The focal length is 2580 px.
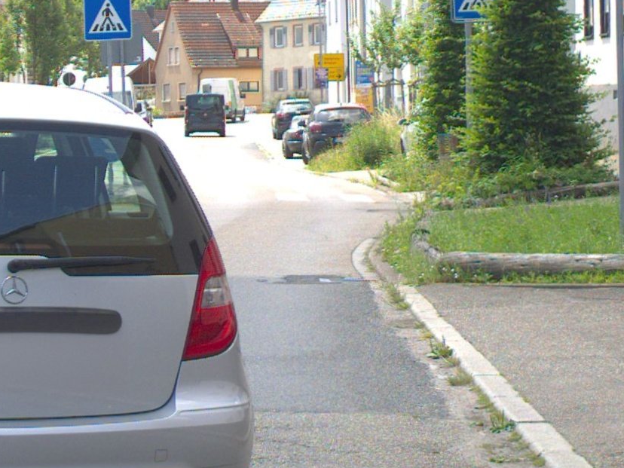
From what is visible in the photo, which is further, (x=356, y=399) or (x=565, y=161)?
(x=565, y=161)

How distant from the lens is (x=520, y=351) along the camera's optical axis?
15.7 m

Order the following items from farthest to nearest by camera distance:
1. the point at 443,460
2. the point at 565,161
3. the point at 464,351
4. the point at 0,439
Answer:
the point at 565,161, the point at 464,351, the point at 443,460, the point at 0,439

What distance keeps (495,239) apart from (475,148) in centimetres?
2148

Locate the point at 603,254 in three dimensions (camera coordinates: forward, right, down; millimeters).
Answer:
(20483, 2292, 159)

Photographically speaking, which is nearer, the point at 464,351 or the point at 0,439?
the point at 0,439

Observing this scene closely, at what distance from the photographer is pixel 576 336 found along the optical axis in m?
16.4

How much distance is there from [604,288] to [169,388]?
12.6m

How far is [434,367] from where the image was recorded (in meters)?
15.2

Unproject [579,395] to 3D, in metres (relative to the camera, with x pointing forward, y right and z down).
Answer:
(13.32, 1.37, 0.82)

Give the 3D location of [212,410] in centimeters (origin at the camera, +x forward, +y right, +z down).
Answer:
(800, -31, 54)

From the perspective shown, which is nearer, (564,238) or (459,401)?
(459,401)

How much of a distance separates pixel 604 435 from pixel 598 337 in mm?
4545

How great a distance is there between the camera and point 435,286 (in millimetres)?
20943

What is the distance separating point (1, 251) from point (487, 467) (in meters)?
3.90

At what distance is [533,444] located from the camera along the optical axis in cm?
1178

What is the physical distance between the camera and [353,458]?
1113cm

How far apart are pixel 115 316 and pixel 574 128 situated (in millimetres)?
28876

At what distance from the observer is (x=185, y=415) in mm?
7902

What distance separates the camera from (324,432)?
12.1 meters

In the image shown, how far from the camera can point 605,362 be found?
14847 mm

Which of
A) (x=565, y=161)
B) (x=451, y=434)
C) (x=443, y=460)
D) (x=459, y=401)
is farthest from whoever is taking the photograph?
(x=565, y=161)

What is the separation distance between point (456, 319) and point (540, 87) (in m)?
18.2
